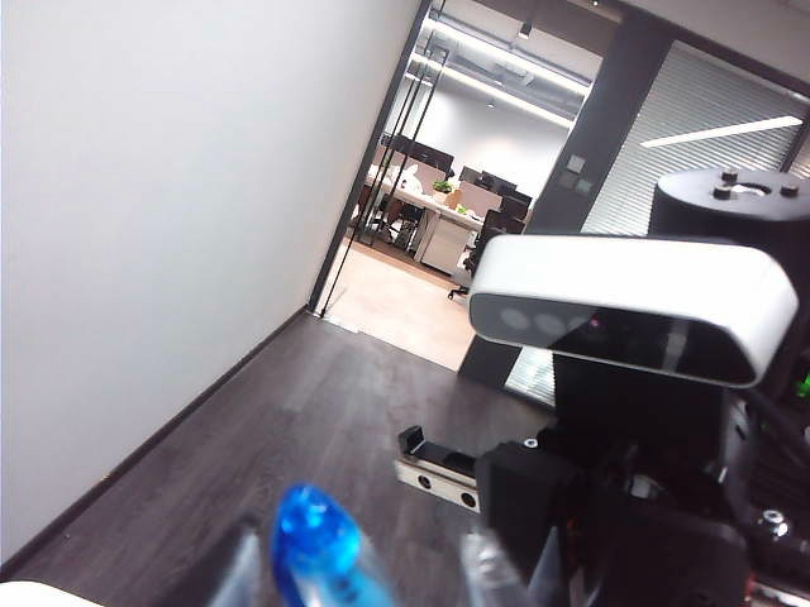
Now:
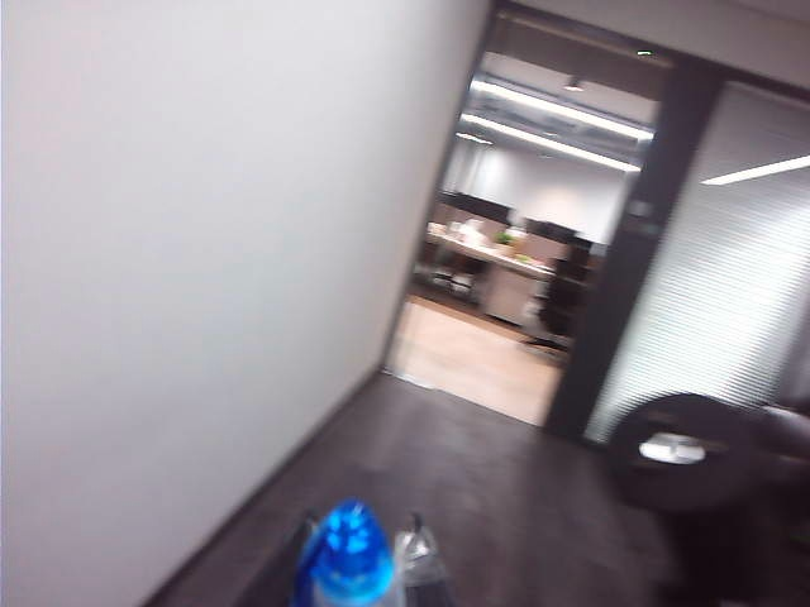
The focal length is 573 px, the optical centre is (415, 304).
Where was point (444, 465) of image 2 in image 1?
[365, 407]
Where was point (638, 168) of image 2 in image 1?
[579, 126]
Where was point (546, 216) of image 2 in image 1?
[486, 167]
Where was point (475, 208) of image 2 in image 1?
[417, 153]
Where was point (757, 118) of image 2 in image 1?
[696, 84]
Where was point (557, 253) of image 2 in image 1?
[495, 205]
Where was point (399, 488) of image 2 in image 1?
[317, 428]
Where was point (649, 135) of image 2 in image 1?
[593, 92]
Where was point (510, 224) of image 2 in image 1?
[450, 172]
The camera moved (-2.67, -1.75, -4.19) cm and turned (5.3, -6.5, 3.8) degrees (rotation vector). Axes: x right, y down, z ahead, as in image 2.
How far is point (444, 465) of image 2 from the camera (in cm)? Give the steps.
In image 1: (365, 407)
Lens distortion: small
Corrected for the turn = (365, 407) rotated by (-5.3, 6.5, -3.8) degrees = (439, 463)
Parallax in x = 439 - 444 = -5 px, too small to triangulate
Depth by eye ≈ 245.0 cm
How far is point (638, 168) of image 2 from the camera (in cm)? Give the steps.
In image 1: (579, 126)
Lens distortion: small
Corrected for the turn = (579, 126) rotated by (-5.3, 6.5, -3.8) degrees = (636, 164)
Parallax in y = 164 - 168 = -4 px, too small to triangulate
Depth by eye ≈ 301.0 cm
